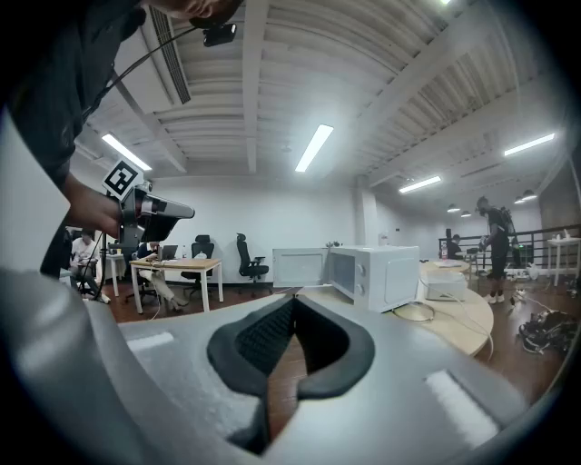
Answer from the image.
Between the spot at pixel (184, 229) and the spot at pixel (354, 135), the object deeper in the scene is the spot at pixel (184, 229).
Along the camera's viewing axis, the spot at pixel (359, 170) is 11.3 ft out.
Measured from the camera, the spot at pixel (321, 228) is 11.5 ft away.
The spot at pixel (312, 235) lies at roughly 11.3 ft from the camera.
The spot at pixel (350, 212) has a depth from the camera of 12.1 ft.
